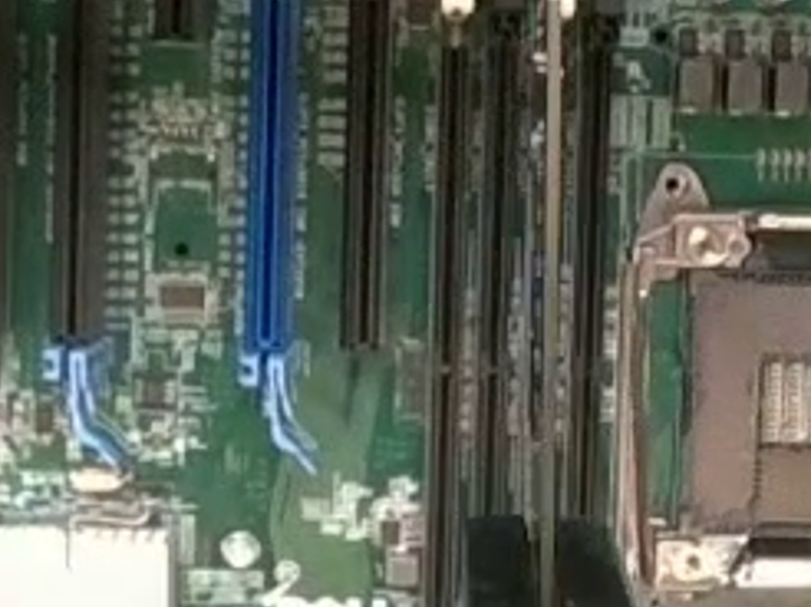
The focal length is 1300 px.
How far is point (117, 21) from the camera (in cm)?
28.0
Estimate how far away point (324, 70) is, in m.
0.281
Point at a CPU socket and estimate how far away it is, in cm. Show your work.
Position in the image: (789, 410)
Opposite edges: (785, 580), (799, 211)
Apparent size = √((799 - 785)² + (580 - 211)²) = 369 px
Actual size ≈ 8.1 cm
Depth = focal length × actual size / apparent size = 1300 × 8.1 / 369 = 28.5 cm
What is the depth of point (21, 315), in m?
0.281
